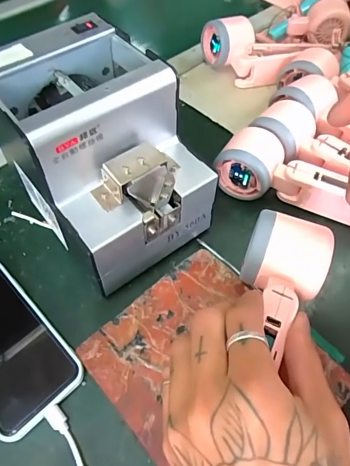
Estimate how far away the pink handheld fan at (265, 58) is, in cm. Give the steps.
Edge pixels: (200, 39), (316, 46)
Actual size ≈ 15.3 cm
Apparent size = sqrt((316 - 200)^2 + (46 - 39)^2) = 116 px
Focal length ≈ 380 px
Distance from the camera = focal length * actual size / apparent size = 380 * 15.3 / 116 = 50.1 cm
